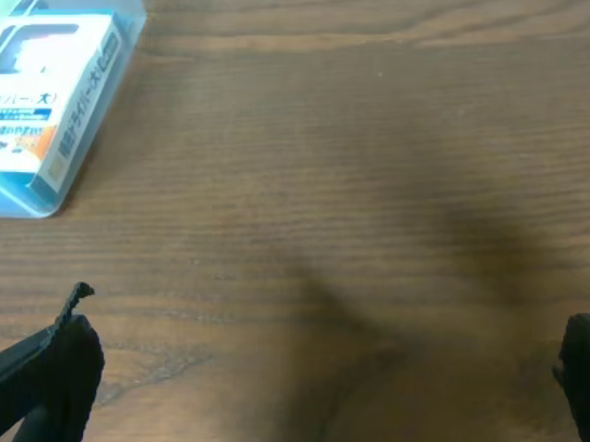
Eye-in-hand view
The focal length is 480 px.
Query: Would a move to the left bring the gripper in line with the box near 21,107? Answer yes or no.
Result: yes
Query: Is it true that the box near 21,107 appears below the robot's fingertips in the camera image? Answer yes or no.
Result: no
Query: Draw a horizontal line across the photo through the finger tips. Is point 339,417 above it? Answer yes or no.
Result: no
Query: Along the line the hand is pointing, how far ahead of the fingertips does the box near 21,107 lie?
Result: 16.6 cm
